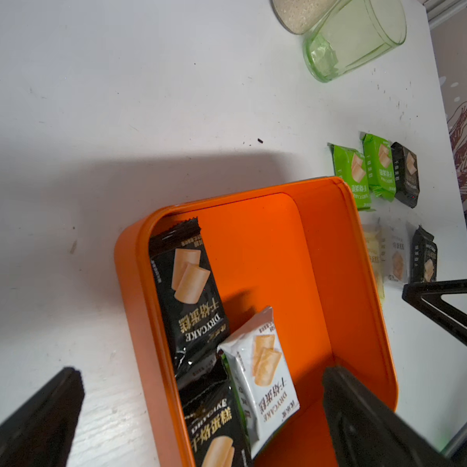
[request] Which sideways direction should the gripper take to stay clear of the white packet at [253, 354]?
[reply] Left
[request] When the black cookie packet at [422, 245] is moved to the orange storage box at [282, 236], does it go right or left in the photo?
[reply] Left
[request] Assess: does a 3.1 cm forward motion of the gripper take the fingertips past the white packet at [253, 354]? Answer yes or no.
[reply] No
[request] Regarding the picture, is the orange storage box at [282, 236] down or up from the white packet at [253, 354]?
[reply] Up
